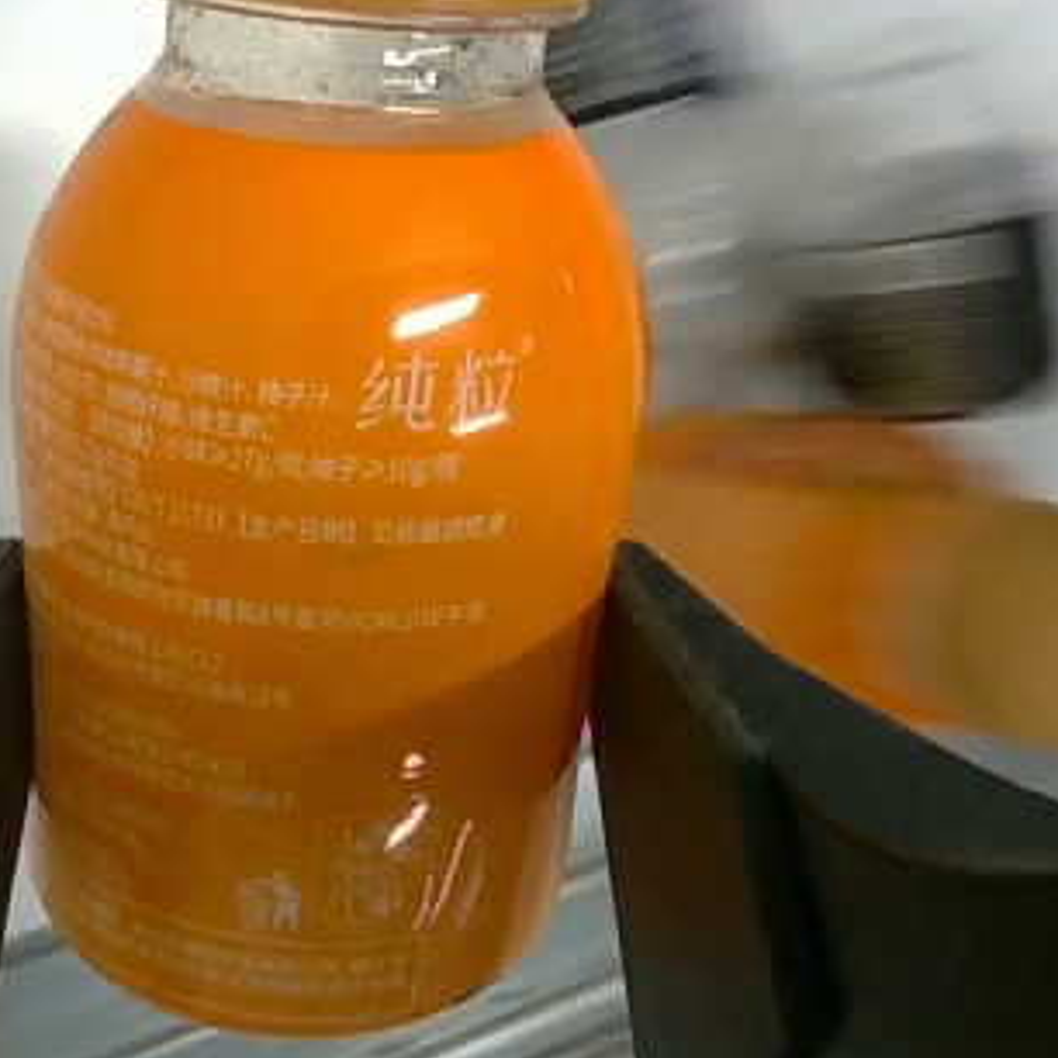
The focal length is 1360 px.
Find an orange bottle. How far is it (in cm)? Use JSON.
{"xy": [330, 368], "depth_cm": 11.2}
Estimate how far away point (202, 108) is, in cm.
11.7
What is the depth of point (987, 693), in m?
0.212
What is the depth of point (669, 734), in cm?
11.5
